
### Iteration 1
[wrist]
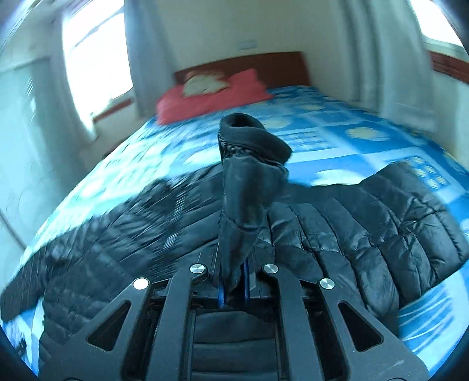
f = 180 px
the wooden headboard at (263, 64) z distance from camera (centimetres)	123.3
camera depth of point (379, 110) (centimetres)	44.8
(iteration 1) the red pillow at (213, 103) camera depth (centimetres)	106.3
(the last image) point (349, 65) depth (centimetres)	51.0

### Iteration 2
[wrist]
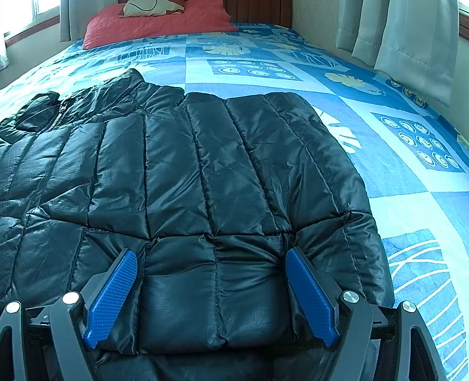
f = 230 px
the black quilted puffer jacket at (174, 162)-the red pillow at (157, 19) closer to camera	black quilted puffer jacket
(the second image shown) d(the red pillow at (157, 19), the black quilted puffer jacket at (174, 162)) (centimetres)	112.0
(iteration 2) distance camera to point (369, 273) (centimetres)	9.4
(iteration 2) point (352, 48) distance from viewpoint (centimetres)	56.2
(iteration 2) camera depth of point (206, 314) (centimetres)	8.7
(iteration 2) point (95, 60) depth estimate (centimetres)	51.3
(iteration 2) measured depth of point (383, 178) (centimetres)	18.1
